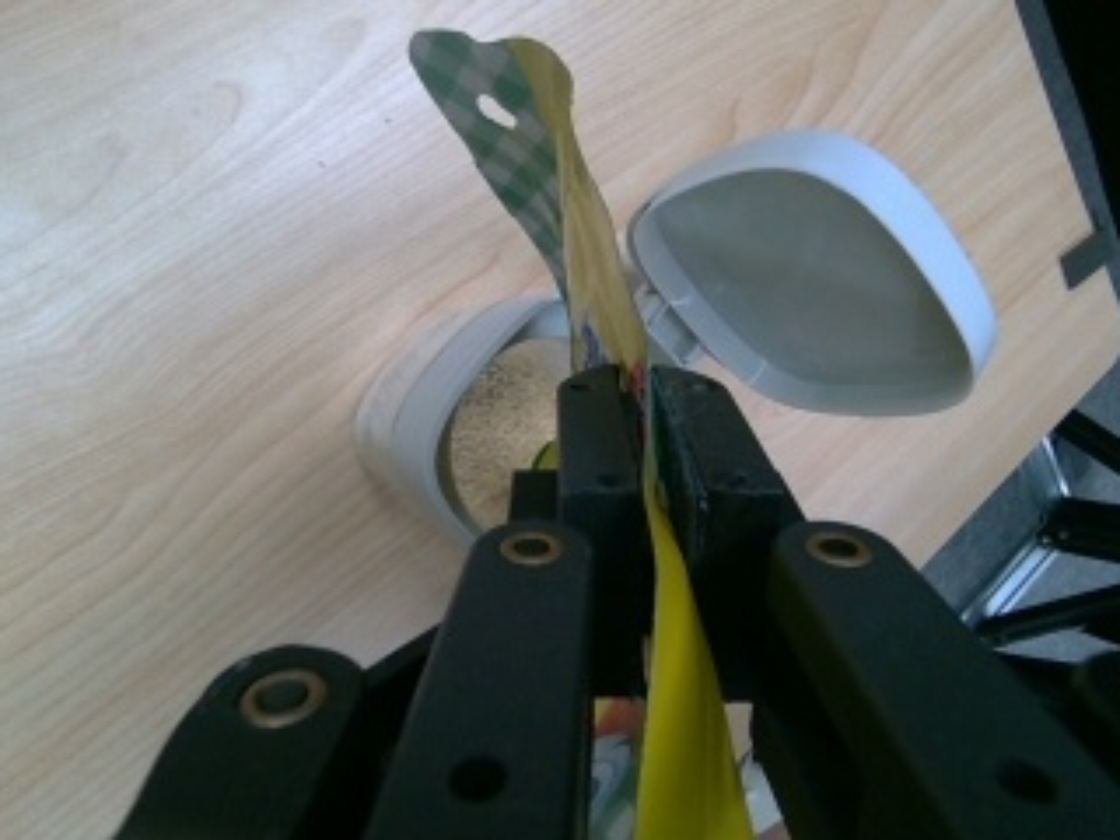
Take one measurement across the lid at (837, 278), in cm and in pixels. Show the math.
True size ~ 8.1 cm
Endpoints: (650, 205), (992, 339)
Size in the image = sqrt((992 - 650)**2 + (339 - 205)**2) = 367 px
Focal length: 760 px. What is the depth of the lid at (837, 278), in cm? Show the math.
Distance = focal length * true size / size in the image = 760 * 8.1 / 367 = 16.8 cm
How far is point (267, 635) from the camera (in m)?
0.266
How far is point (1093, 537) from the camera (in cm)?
136.3
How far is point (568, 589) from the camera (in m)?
0.070
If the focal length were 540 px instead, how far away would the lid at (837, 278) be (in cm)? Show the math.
Distance = focal length * true size / size in the image = 540 * 8.1 / 367 = 11.9 cm
